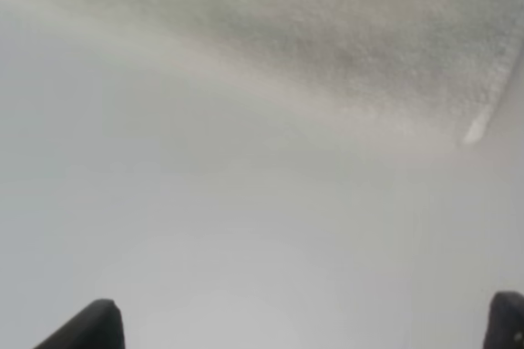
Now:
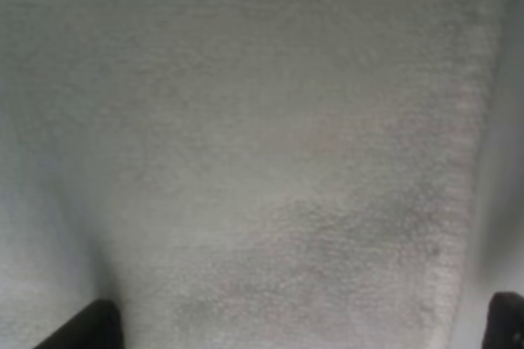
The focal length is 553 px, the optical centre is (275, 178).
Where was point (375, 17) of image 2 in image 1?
out of view
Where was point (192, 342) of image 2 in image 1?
[338, 81]
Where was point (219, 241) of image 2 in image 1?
[386, 11]
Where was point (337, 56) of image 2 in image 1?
out of view
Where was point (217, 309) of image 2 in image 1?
[363, 61]
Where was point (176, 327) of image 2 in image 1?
[333, 66]
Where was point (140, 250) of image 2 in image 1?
[337, 3]
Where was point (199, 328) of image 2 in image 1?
[346, 72]
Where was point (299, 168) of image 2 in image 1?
out of view
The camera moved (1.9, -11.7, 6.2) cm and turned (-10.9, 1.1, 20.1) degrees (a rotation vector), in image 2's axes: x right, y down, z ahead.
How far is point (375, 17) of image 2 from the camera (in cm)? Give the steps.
Match in image 1: out of view, so can't triangulate
Depth ~ 9.8 cm
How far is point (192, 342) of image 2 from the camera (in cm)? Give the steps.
Match in image 1: (338, 81)
Lens distortion: small
With the camera's turn undone = (338, 81) rotated by (10.9, -1.1, -20.1) degrees = (273, -45)
Parallax in y = -45 - 342 = -387 px
Pixels from centre = -45 - 178 = -223 px
Depth = (focal length * move down - pixels from centre * move ahead) / parallax = (553 * (-11.7) - (-223) * 6.2) / (-387) = (-6470.1 - (-1382.6)) / (-387) = -5087.5 / (-387) = 13.1 cm
